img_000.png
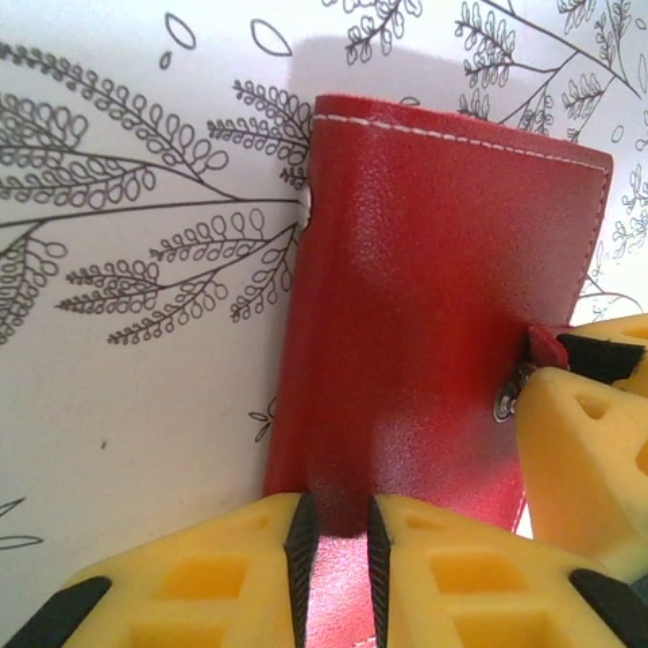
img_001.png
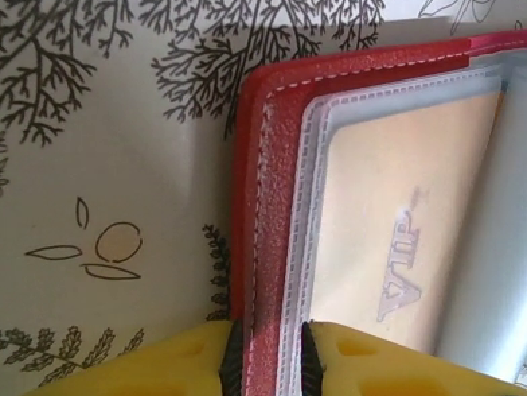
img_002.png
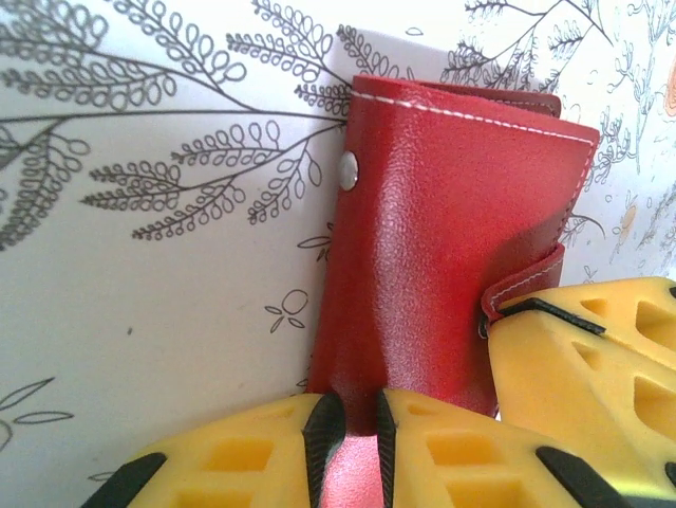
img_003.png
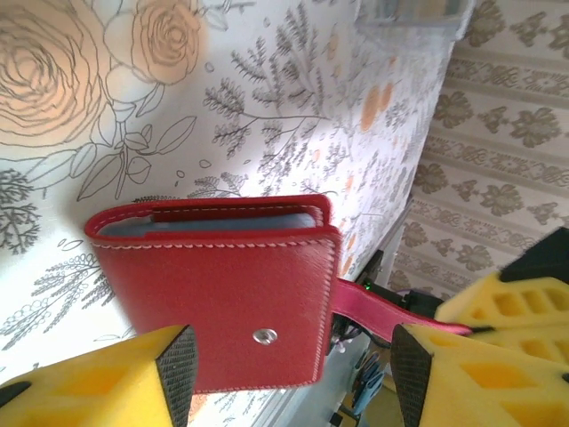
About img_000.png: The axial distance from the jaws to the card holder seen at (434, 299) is 1.3cm.
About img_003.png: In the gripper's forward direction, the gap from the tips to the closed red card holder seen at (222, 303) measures 2.5cm.
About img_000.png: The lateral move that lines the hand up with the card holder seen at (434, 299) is 1.6cm to the right.
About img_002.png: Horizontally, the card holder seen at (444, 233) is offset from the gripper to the right.
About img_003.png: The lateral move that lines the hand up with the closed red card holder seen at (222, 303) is 2.4cm to the left.
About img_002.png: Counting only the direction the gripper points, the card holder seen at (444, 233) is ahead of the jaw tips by 0.9cm.
